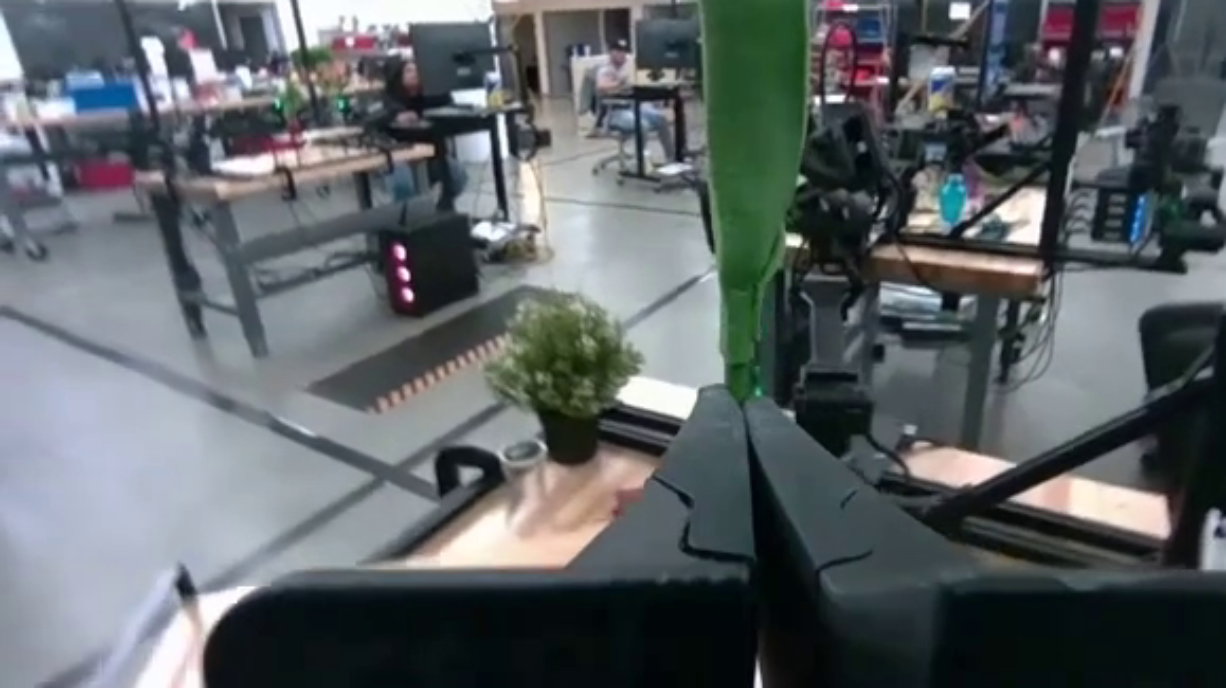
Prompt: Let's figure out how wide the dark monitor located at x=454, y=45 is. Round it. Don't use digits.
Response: Forty-nine centimetres.

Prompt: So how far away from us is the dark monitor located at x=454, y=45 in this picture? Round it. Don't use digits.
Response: Four hundred thirty-two centimetres.

